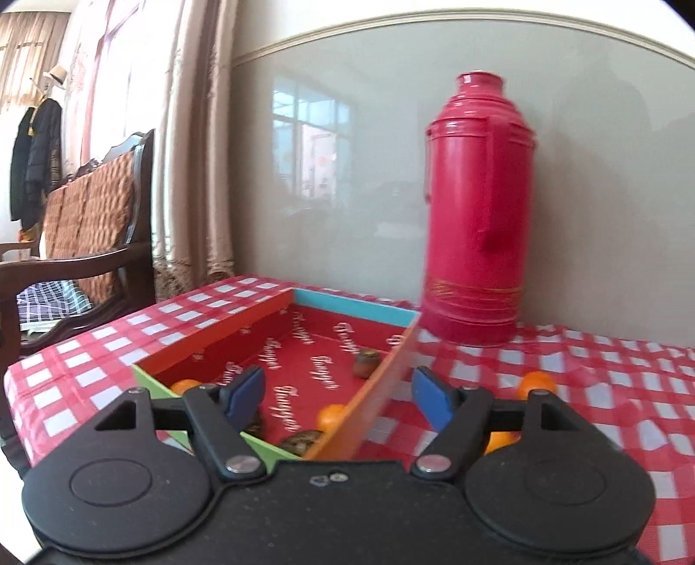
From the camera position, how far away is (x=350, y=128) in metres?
0.533

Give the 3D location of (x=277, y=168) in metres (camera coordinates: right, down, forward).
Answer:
(-0.128, -0.263, 0.629)

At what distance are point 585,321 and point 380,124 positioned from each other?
483 millimetres

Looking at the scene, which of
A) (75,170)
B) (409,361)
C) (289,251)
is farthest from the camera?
(75,170)

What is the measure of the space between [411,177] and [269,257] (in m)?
0.348

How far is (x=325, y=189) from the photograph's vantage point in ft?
1.932

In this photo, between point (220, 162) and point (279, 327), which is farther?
point (220, 162)

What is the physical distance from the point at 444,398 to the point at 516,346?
1.103 feet

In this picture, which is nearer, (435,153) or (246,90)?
(435,153)

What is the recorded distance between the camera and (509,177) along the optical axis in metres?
0.305

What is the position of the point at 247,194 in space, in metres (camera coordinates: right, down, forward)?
(-0.207, -0.226, 0.683)

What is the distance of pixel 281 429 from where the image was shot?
0.772 feet

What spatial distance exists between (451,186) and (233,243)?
0.547 m

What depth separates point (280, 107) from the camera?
0.589 metres

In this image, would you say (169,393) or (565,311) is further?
(565,311)

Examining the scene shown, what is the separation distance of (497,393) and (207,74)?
787 mm

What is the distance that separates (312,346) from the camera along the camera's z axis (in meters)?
0.369

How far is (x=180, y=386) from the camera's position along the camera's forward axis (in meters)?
0.218

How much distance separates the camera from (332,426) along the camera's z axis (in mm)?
167

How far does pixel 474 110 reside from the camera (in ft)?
0.993

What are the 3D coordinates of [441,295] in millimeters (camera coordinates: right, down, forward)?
(127, 1, 390)

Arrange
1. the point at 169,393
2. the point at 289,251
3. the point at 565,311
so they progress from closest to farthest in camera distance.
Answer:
the point at 169,393 → the point at 565,311 → the point at 289,251

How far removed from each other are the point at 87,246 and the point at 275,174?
2.363 ft
